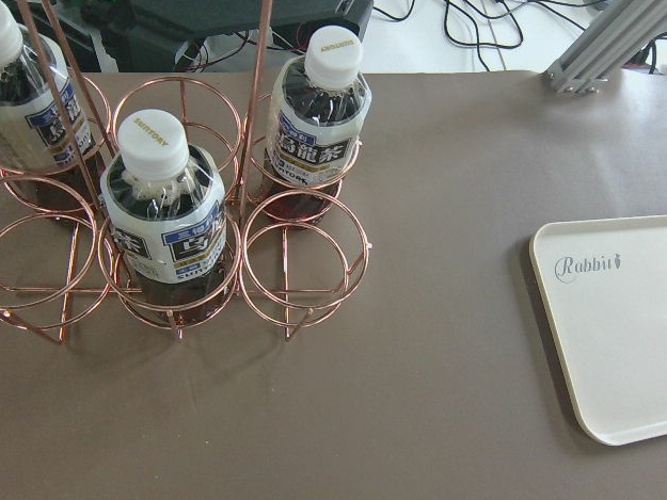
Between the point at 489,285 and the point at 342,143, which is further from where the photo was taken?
the point at 489,285

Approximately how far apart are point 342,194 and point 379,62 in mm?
290

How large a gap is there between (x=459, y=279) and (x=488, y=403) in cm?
11.7

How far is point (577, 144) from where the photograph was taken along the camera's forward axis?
0.578 metres

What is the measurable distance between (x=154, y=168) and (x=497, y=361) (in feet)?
1.189

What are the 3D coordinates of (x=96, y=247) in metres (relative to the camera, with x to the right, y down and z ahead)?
(-0.147, -0.001, 0.307)

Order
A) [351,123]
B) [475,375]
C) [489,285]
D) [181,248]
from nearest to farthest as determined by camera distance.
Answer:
[181,248] < [351,123] < [475,375] < [489,285]

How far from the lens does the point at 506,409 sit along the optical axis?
1.475ft

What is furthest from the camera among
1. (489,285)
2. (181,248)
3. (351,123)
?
(489,285)

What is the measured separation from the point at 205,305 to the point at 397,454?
204 mm

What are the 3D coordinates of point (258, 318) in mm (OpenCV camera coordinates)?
(-64, 59, 427)

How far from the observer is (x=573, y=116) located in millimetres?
590

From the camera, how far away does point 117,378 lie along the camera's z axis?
1.266ft

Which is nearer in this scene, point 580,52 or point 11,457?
point 11,457

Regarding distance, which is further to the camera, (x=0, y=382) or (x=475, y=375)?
(x=475, y=375)

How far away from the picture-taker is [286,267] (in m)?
0.446

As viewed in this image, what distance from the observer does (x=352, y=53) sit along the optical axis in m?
0.271

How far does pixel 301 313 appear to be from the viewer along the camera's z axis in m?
0.437

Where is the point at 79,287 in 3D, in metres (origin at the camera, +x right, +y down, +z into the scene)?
(-0.206, 0.030, 0.402)

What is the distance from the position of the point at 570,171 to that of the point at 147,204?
19.01 inches

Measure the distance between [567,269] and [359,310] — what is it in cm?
23.0

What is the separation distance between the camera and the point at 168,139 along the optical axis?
0.744 ft

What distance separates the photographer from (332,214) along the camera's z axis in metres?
0.476
